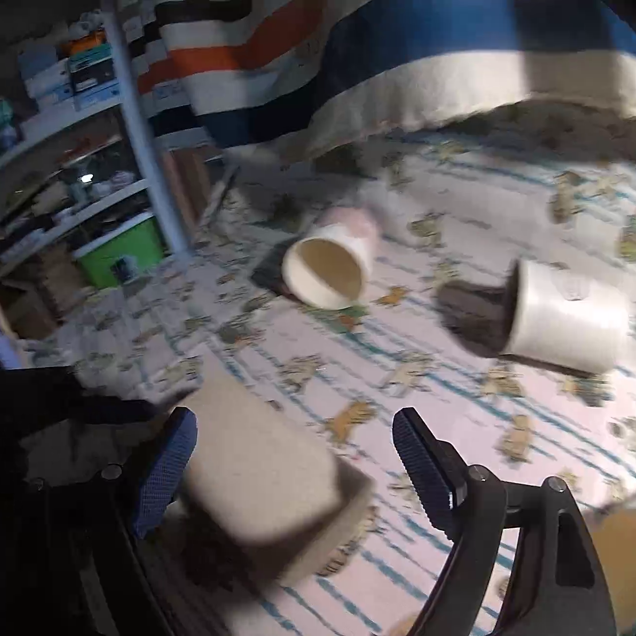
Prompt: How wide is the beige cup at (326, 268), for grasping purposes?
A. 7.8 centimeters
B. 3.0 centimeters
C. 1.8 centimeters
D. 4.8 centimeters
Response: A. 7.8 centimeters

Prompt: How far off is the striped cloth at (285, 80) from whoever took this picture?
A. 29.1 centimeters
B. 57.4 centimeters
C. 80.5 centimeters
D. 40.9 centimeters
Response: A. 29.1 centimeters

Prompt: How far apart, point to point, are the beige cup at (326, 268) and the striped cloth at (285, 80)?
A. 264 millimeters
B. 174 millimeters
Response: A. 264 millimeters

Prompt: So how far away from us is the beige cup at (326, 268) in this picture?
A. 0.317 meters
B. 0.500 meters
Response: A. 0.317 meters

